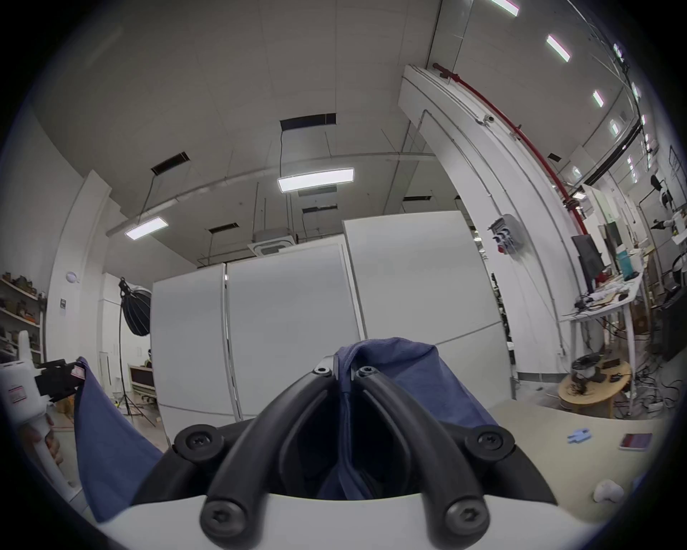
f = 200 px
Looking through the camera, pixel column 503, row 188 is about 169 centimeters away.
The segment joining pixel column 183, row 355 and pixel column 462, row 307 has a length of 234 centimeters.
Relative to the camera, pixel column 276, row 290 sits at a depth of 148 centimeters.
